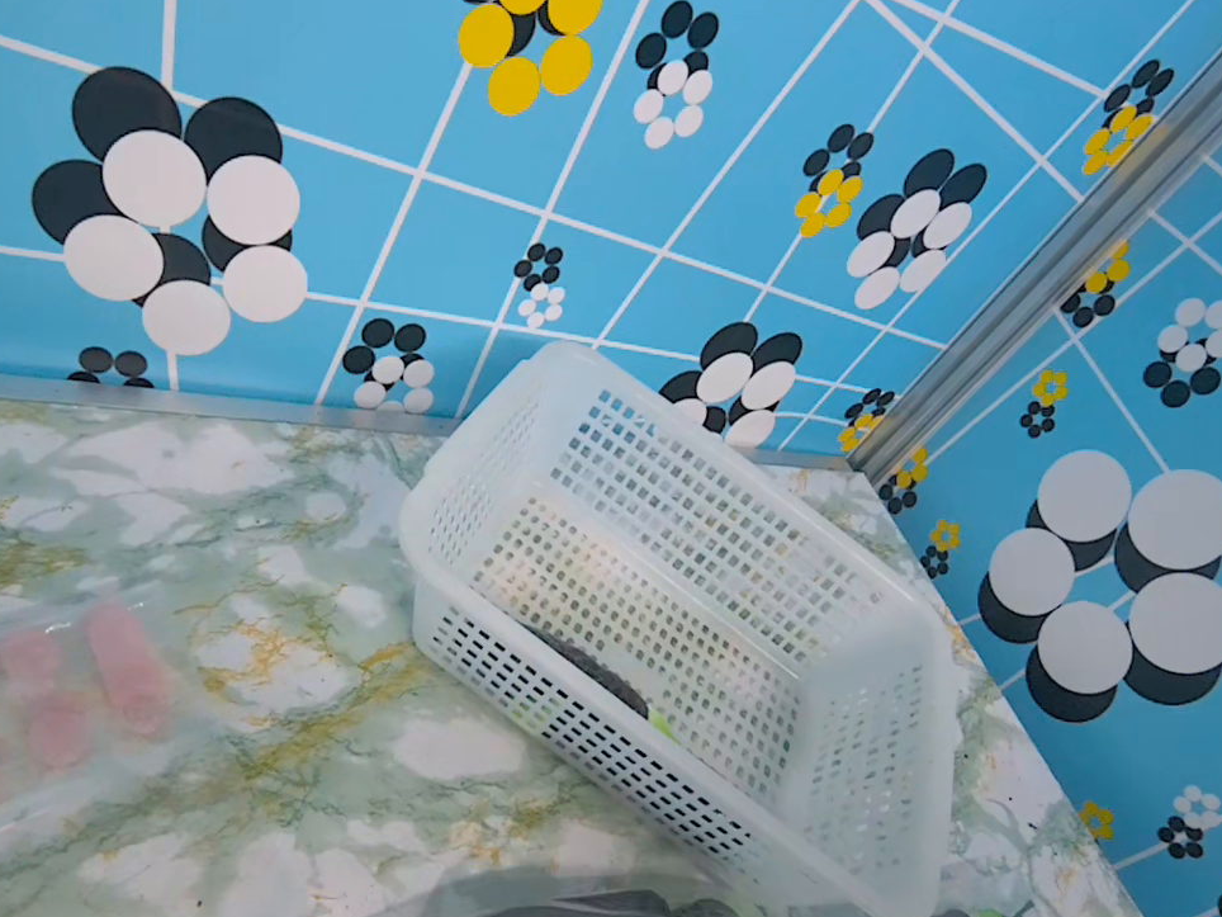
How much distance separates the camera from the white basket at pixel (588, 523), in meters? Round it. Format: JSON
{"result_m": 0.67}
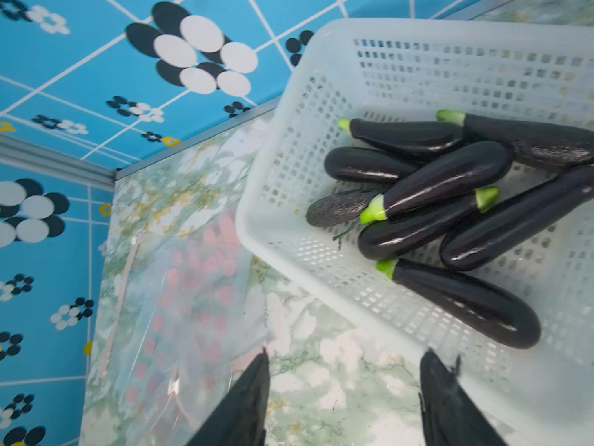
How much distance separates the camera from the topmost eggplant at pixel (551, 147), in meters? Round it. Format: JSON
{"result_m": 0.25}
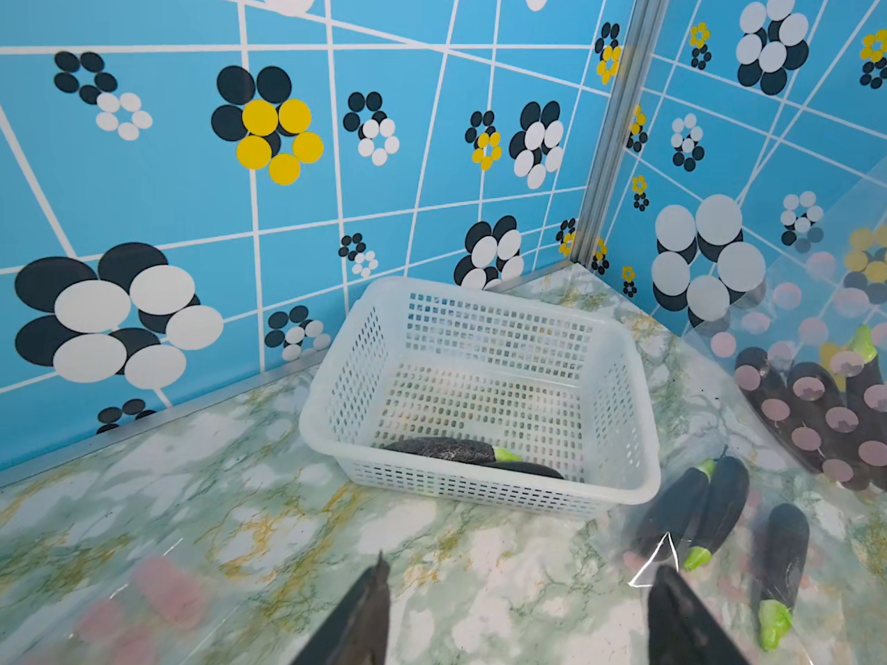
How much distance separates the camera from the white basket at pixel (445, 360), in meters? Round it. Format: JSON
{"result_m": 0.66}
